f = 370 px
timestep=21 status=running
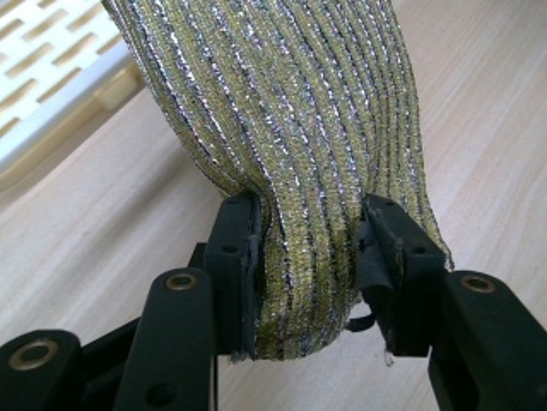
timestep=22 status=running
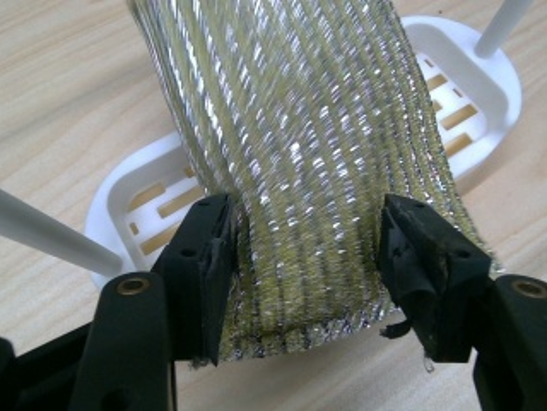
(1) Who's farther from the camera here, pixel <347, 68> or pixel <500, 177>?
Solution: Pixel <500, 177>
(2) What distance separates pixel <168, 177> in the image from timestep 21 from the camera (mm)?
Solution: Approx. 159 mm
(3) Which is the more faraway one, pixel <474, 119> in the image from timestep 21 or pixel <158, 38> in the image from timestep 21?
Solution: Pixel <474, 119> in the image from timestep 21
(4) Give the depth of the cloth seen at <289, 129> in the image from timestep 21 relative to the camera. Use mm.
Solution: Approx. 87 mm
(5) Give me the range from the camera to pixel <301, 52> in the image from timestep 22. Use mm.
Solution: Approx. 109 mm
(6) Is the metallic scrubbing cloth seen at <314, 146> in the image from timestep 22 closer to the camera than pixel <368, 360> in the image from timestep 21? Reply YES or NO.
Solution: YES
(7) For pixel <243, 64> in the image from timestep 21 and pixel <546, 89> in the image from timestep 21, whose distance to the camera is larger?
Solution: Pixel <546, 89> in the image from timestep 21
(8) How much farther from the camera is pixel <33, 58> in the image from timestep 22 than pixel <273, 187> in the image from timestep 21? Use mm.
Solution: 86 mm
